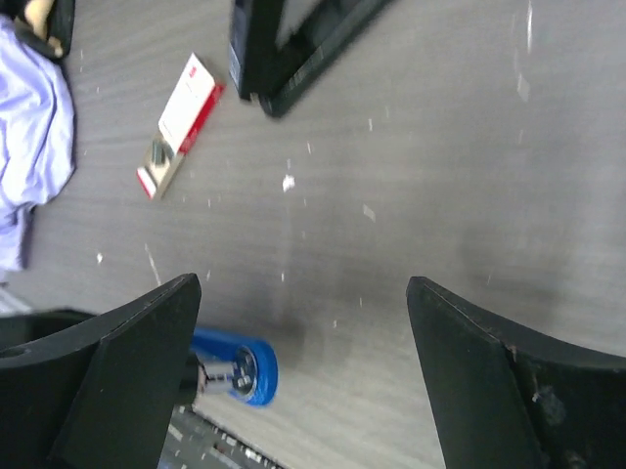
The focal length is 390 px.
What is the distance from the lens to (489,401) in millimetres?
84

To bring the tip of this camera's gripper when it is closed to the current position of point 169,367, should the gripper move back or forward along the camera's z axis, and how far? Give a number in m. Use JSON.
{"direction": "back", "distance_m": 0.028}

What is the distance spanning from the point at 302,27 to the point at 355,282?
0.523 ft

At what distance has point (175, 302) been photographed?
0.126 m

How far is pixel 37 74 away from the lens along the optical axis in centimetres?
46.1

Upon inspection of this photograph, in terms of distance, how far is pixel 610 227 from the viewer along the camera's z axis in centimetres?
15.3

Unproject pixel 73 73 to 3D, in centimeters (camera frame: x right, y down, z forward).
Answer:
(-28.8, -20.4, 46.8)

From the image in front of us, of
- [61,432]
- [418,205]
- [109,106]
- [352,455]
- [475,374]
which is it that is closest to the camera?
[61,432]

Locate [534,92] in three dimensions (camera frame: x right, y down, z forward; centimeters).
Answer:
(10.1, -6.5, 16.9)

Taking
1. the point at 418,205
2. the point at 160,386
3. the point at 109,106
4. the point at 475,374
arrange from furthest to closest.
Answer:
the point at 109,106
the point at 418,205
the point at 160,386
the point at 475,374

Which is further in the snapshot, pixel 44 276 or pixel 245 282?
pixel 44 276

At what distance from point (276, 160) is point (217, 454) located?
0.760 feet

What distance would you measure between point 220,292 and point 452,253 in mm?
179

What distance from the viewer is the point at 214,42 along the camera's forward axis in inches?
11.96

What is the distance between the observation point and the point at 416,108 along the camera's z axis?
203mm

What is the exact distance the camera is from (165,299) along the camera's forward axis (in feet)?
0.386

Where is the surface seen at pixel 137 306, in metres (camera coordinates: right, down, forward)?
(-0.048, 0.019, 0.108)

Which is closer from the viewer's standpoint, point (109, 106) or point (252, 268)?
point (252, 268)

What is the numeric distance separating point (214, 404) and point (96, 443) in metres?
0.241

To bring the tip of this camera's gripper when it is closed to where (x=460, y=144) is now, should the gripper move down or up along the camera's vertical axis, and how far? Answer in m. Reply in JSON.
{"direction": "up", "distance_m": 0.065}

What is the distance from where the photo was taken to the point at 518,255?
173mm

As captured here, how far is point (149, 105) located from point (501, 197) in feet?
1.058

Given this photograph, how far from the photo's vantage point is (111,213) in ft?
1.332

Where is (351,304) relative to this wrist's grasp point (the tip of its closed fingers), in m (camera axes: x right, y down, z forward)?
(0.028, 0.021, 0.077)

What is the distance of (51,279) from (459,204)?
53.1 centimetres

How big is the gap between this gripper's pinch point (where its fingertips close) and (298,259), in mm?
101

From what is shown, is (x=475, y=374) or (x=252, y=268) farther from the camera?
(x=252, y=268)
